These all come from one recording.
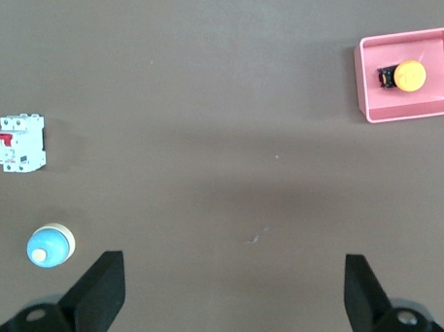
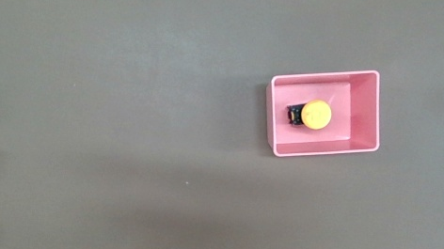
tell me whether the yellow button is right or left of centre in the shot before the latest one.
right

